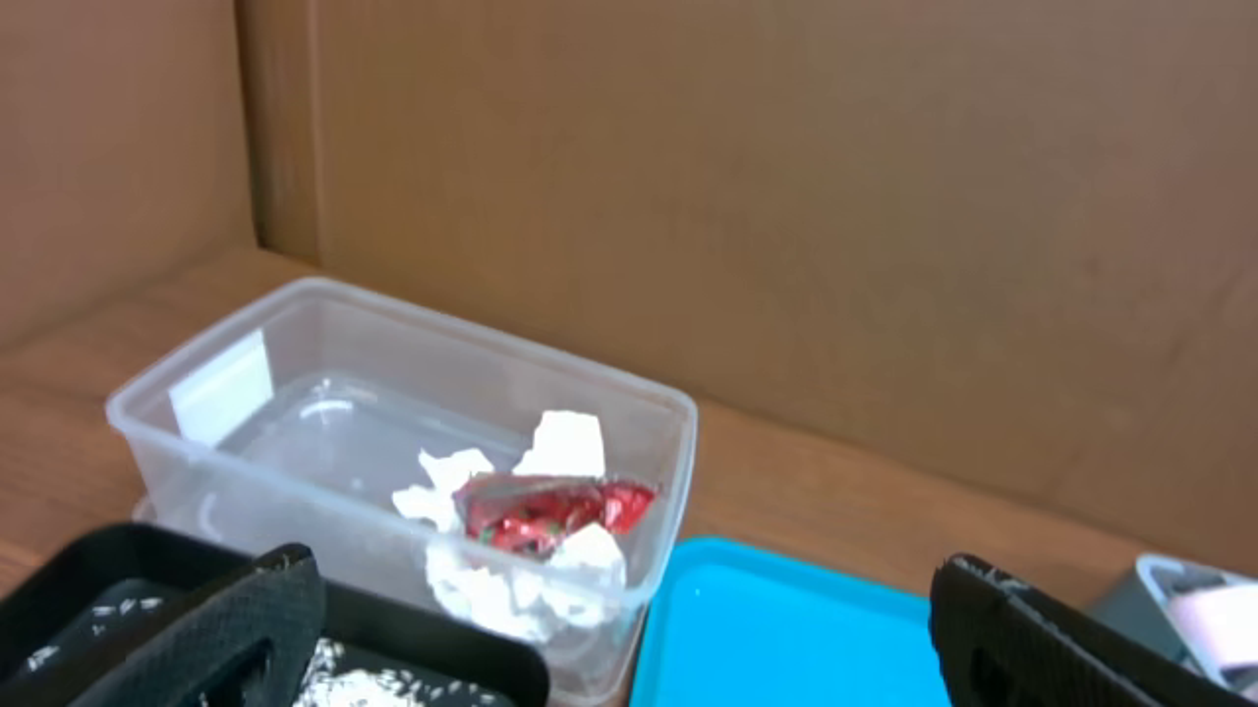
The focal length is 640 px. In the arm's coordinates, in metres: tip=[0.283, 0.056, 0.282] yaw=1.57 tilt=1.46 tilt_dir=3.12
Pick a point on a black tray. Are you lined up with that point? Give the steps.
Black tray: at (132, 566)
Going straight down, the gripper lands: below the image
Gap right in the image ≈ -0.226 m
Gap up in the image ≈ 0.176 m
Image right, in the arm's axes = (cos(yaw), sin(yaw)) = (cos(1.57), sin(1.57)) = (0.001, 1.000)
Image up, in the arm's axes = (-sin(yaw), cos(yaw)) = (-1.000, 0.001)
Move = gap right × image right + gap up × image up = -0.226 × (0.001, 1.000) + 0.176 × (-1.000, 0.001) = (-0.176, -0.226) m
Target = tip + move = (0.283, 0.056) + (-0.176, -0.226) = (0.107, -0.170) m
Length of the move = √((-0.176)² + (-0.226)²) = 0.286 m
Lined up (within 0.02 m)? 0.286 ≥ 0.02, so no
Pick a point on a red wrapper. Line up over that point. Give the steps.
Red wrapper: at (521, 511)
Going straight down, the gripper lands: below the image
Gap right in the image ≈ -0.015 m
Gap up in the image ≈ 0.221 m
Image right, in the arm's axes = (cos(yaw), sin(yaw)) = (cos(1.57), sin(1.57)) = (0.001, 1.000)
Image up, in the arm's axes = (-sin(yaw), cos(yaw)) = (-1.000, 0.001)
Move = gap right × image right + gap up × image up = -0.015 × (0.001, 1.000) + 0.221 × (-1.000, 0.001) = (-0.221, -0.015) m
Target = tip + move = (0.283, 0.056) + (-0.221, -0.015) = (0.062, 0.041) m
Length of the move = √((-0.221)² + (-0.015)²) = 0.222 m
Lined up before the move (within 0.02 m)? 0.222 ≥ 0.02, so no
